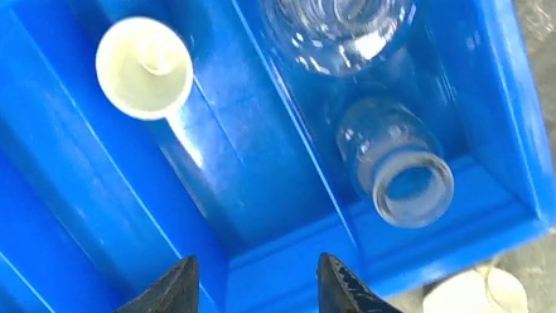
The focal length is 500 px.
1. Suppose the picture is rotated 270 degrees counterclockwise. Is the tiny white cup at pixel column 145, row 67 then in the bottom or top half?
top
2. To protect a centred gripper from the tiny white cup at pixel column 145, row 67, on which side should a bumper pad go, right or left?
left
